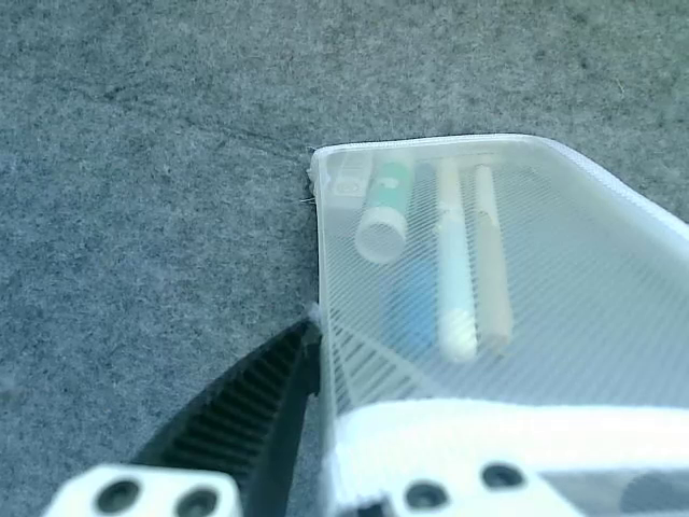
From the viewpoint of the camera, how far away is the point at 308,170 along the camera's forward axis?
0.254 m

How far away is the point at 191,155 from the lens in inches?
10.22

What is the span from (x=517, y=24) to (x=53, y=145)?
25.5 cm

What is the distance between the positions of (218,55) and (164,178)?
72mm

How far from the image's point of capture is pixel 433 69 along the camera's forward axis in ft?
0.836

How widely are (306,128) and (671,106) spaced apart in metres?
0.186

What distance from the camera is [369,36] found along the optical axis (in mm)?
258

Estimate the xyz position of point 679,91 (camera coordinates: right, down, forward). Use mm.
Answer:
(170, -84, 247)

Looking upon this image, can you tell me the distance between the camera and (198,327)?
0.829 ft

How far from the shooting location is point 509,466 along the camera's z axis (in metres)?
0.074

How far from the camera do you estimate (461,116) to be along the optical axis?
9.92 inches

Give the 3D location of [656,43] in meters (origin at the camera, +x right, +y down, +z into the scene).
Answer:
(0.160, -0.110, 0.249)

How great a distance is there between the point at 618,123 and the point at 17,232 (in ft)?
1.048

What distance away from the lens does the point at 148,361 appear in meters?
0.253

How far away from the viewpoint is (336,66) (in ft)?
0.847

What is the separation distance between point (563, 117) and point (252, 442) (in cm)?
23.0

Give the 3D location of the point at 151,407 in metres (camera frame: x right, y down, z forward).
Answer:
(-0.099, 0.077, 0.251)

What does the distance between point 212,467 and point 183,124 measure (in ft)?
0.716
